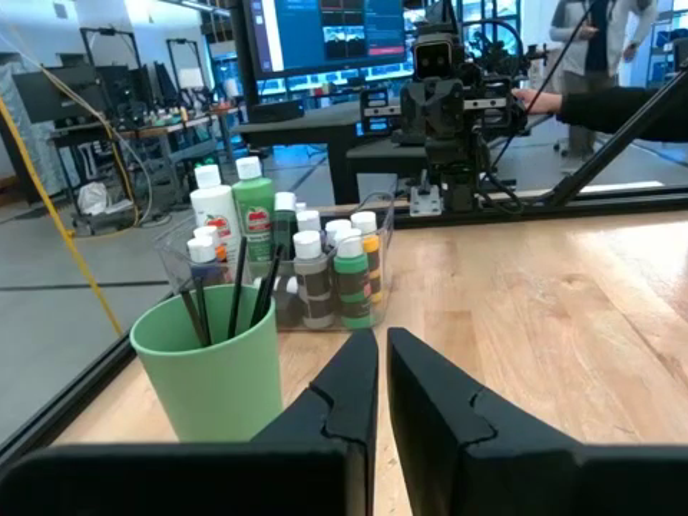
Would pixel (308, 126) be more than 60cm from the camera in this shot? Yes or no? Yes
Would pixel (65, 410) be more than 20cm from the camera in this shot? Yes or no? Yes
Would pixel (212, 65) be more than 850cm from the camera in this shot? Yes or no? No
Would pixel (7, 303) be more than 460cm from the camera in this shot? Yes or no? No
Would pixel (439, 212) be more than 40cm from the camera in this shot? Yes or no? Yes
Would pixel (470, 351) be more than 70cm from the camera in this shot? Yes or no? No
